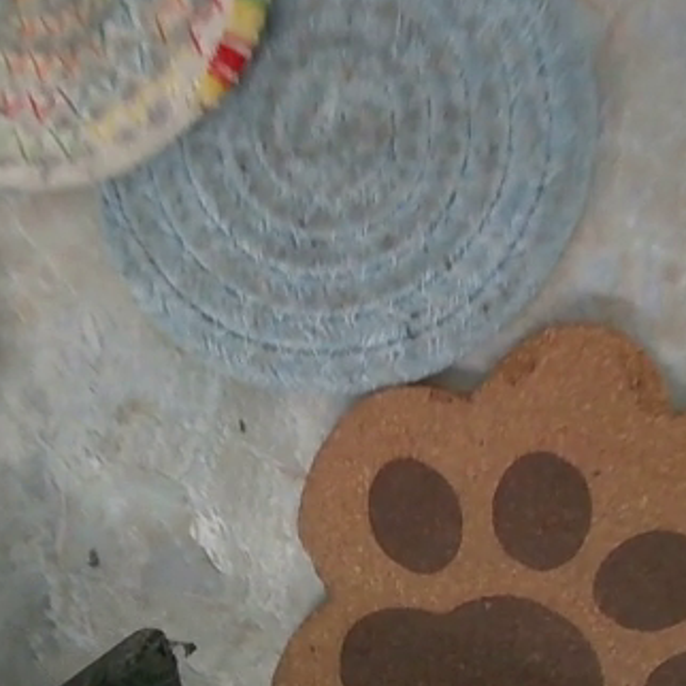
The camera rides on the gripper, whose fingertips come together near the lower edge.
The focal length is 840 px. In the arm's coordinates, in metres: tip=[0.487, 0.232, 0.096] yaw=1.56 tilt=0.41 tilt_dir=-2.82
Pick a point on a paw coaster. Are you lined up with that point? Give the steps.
Paw coaster: at (550, 599)
Where the gripper would land: (499, 507)
Gap right in the image ≈ 0.010 m
Gap up in the image ≈ -0.019 m
Image right, in the arm's axes = (cos(yaw), sin(yaw)) = (cos(1.56), sin(1.56)) = (0.011, 1.000)
Image up, in the arm's axes = (-sin(yaw), cos(yaw)) = (-1.000, 0.011)
Move = gap right × image right + gap up × image up = 0.010 × (0.011, 1.000) + (-0.019) × (-1.000, 0.011) = (0.019, 0.010) m
New position = tip + move = (0.487, 0.232) + (0.019, 0.010) = (0.506, 0.242) m
Distance to move = √(0.019² + 0.010²) = 0.021 m
Lined up (within 0.02 m)? 0.021 ≥ 0.02, so no
